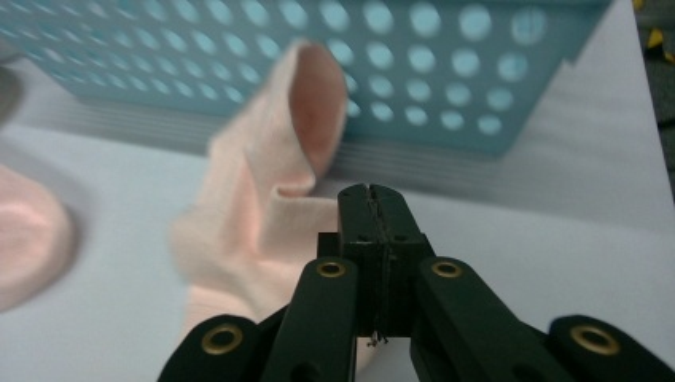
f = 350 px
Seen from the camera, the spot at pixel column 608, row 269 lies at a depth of 12.7cm.
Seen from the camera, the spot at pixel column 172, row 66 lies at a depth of 16.5cm.
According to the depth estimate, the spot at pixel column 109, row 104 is 21.6cm from the camera.
